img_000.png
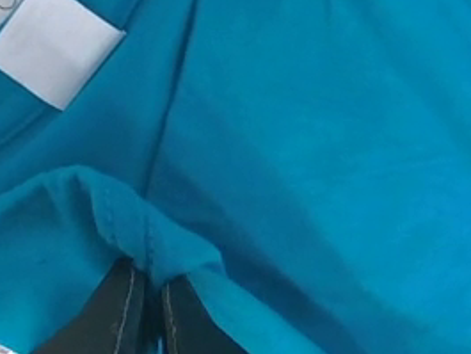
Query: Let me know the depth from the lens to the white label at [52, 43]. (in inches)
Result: 6.3
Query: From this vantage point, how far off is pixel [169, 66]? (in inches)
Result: 6.7
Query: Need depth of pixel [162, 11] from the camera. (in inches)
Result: 6.4
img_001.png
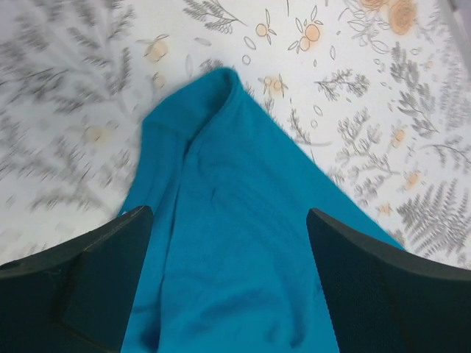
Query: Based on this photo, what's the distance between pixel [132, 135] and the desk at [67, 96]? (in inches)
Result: 1.8
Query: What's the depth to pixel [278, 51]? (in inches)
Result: 8.3
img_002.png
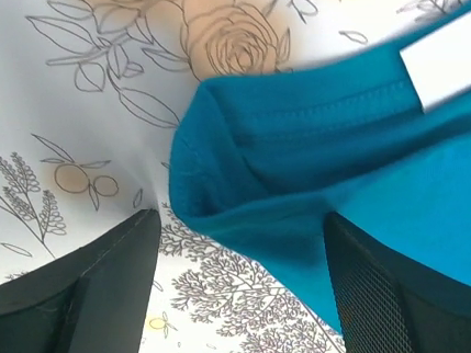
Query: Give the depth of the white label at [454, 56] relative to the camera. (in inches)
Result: 4.8
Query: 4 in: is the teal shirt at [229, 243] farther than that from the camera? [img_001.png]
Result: Yes.
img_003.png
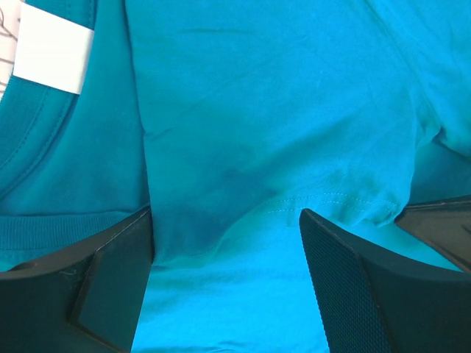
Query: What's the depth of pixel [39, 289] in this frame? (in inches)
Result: 2.3
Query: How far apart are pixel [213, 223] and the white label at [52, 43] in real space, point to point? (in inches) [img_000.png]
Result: 2.6
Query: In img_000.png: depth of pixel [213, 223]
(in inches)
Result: 7.5
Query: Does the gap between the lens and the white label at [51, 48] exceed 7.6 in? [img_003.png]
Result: No.
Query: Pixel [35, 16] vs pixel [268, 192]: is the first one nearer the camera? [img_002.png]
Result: Yes.
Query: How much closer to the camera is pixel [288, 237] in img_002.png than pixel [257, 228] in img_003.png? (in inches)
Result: 1.0
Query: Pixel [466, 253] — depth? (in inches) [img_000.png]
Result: 8.0
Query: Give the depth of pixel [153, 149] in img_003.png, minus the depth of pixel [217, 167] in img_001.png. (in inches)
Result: -3.1
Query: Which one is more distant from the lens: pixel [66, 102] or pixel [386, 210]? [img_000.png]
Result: pixel [386, 210]
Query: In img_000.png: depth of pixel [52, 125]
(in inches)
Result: 6.7
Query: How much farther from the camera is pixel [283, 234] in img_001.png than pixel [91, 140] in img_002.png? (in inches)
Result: 4.9
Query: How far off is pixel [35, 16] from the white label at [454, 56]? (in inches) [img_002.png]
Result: 4.6
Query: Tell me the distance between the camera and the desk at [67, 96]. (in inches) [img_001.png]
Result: 6.9
